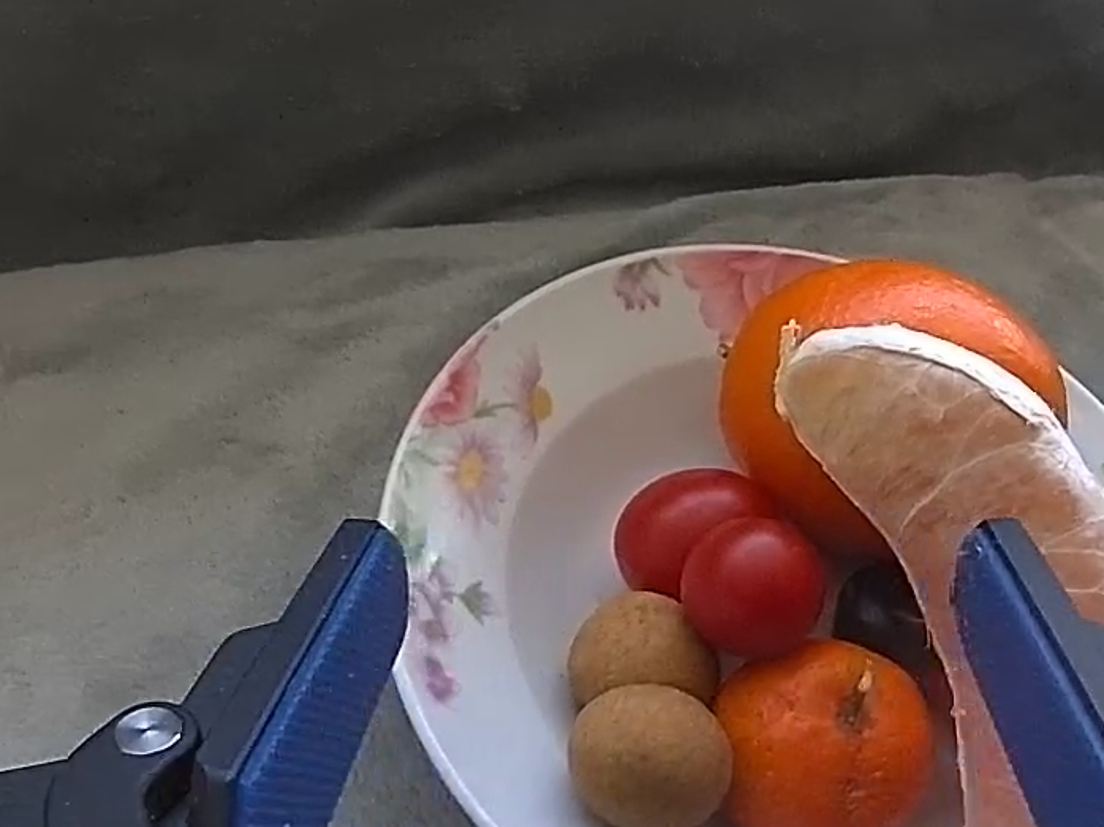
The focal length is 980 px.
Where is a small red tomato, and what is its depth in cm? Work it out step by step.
Pixel: (758, 581)
Endpoints: (703, 537), (804, 638)
Apparent size = sqrt((804 - 703)^2 + (638 - 537)^2) = 143 px
Actual size: about 2.6 cm
Depth = focal length * actual size / apparent size = 980 * 2.6 / 143 = 17.8 cm
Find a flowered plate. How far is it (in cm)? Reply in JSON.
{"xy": [590, 388], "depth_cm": 21.7}
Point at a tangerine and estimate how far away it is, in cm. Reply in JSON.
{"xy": [845, 294], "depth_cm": 19.5}
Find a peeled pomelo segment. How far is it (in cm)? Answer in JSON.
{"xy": [916, 424], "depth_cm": 16.1}
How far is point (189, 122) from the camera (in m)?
0.244
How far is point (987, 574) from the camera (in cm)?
10.4
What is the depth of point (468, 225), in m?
0.276
